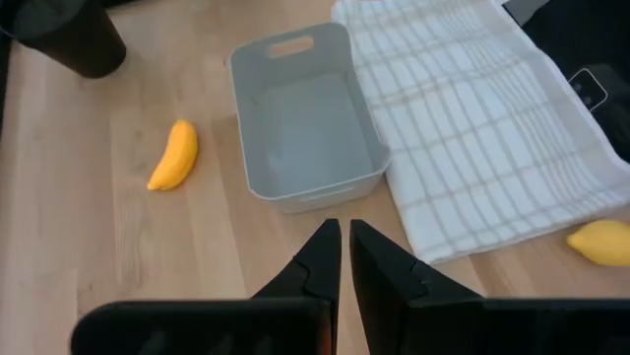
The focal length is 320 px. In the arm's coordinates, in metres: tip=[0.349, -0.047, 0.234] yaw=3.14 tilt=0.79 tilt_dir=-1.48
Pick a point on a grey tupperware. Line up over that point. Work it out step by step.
Grey tupperware: pixel (316, 153)
Spot straight below the gripper: (350, 296)
Error right in the image ≈ -0.033 m
Error up in the image ≈ 0.163 m
Image right, in the arm's axes = (cos(yaw), sin(yaw)) = (cos(3.14), sin(3.14)) = (-1.000, 0.002)
Image up, in the arm's axes = (-sin(yaw), cos(yaw)) = (-0.002, -1.000)
Move = error right · image right + error up · image up = -0.033 · (-1.000, 0.002) + 0.163 · (-0.002, -1.000) = (0.033, -0.163) m
New position = tip + move = (0.349, -0.047) + (0.033, -0.163) = (0.382, -0.210) m
Length of the move = √(0.033² + (-0.163)²) = 0.166 m
Lined up already (within 0.02 m)? 0.166 ≥ 0.02, so no
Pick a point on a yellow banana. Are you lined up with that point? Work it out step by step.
Yellow banana: pixel (175, 164)
Spot straight below the gripper: (350, 296)
Error right in the image ≈ -0.197 m
Error up in the image ≈ 0.147 m
Image right, in the arm's axes = (cos(yaw), sin(yaw)) = (cos(3.14), sin(3.14)) = (-1.000, 0.002)
Image up, in the arm's axes = (-sin(yaw), cos(yaw)) = (-0.002, -1.000)
Move = error right · image right + error up · image up = -0.197 · (-1.000, 0.002) + 0.147 · (-0.002, -1.000) = (0.197, -0.147) m
New position = tip + move = (0.349, -0.047) + (0.197, -0.147) = (0.546, -0.194) m
Length of the move = √(0.197² + (-0.147)²) = 0.246 m
Lined up (within 0.02 m)? 0.246 ≥ 0.02, so no
